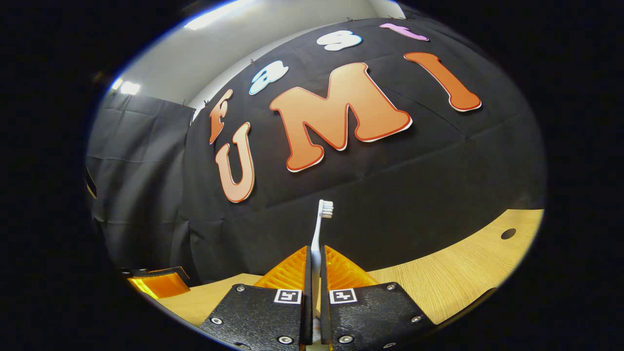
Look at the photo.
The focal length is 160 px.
How far into the scene is the toothbrush at (316,245), counting from the camera? Answer in cm.
~13.2 cm.

How far apart, point to point, are the spot at (363,67) and the toothbrush at (316,245)? Answer in cm.
~52.2 cm.

Is the spot at (307,87) located more distant from the camera compared to the spot at (208,106)?
No.

Is the spot at (440,179) nearer to the point the photo was taken from than the spot at (246,194)?
Yes.

What distance separates the spot at (306,215) from the spot at (246,194)? Answer in cm.
~26.2 cm.

I'd like the distance from the camera to the spot at (363,67). Answer in cm.
~33.6 cm.

Estimate the camera's range to the spot at (399,266). Answer in cm.
~31.4 cm.

